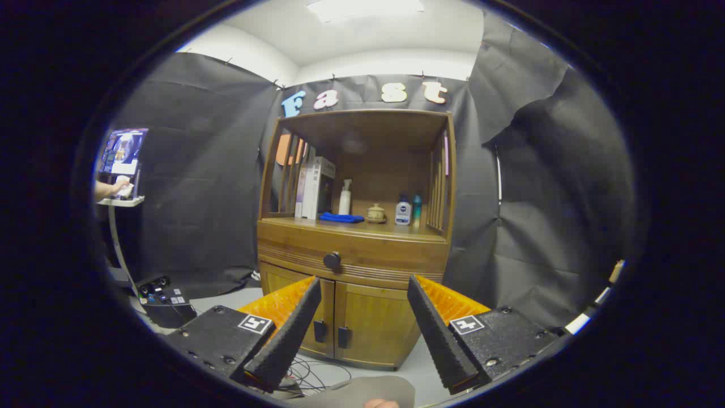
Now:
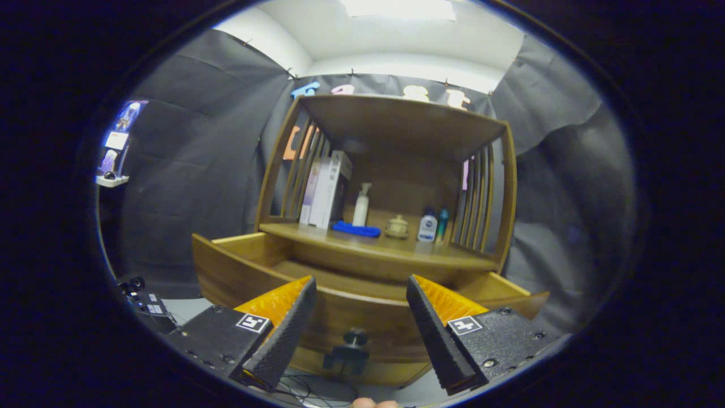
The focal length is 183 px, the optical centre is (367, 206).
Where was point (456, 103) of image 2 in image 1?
[432, 95]
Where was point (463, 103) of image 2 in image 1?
[440, 93]
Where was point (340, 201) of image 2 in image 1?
[326, 196]
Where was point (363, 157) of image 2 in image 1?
[344, 157]
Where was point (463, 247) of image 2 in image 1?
[431, 227]
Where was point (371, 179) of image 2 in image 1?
[351, 175]
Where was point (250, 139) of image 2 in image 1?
[250, 150]
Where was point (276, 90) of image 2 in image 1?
[267, 102]
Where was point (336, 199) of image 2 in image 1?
[321, 195]
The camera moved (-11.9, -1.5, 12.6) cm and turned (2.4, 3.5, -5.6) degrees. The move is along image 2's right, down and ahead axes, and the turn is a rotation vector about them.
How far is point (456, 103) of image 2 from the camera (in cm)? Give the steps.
Match in image 1: (432, 95)
Lens distortion: too large to triangulate
Estimated depth ~ 96.1 cm
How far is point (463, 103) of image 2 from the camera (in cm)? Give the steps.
Match in image 1: (440, 93)
Lens distortion: too large to triangulate
Estimated depth ~ 95.8 cm
